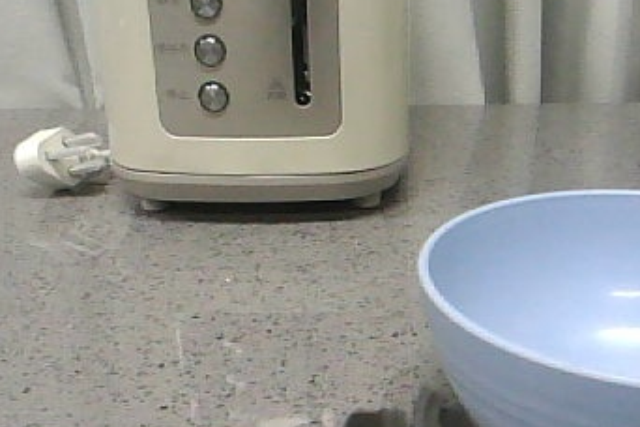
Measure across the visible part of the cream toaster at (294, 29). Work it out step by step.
Actual span ~ 13.8 cm
Edges: (101, 29), (407, 29)
Apparent span = 407 - 101 = 306 px
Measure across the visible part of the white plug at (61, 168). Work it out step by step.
Actual span ~ 3.3 cm
Edges: (61, 128), (61, 190)
Apparent span = 190 - 128 = 62 px
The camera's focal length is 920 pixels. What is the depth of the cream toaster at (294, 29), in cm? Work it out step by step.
Depth = focal length * actual span / apparent span = 920 * 13.8 / 306 = 41.5 cm
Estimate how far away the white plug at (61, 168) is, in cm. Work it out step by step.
Depth = focal length * actual span / apparent span = 920 * 3.3 / 62 = 49.0 cm
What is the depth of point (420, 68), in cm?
67.8
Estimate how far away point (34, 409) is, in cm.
29.4
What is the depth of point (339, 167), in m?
0.435
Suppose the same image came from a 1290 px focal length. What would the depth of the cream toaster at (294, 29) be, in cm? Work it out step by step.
Depth = focal length * actual span / apparent span = 1290 * 13.8 / 306 = 58.2 cm
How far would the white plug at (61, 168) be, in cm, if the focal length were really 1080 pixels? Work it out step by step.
Depth = focal length * actual span / apparent span = 1080 * 3.3 / 62 = 57.5 cm
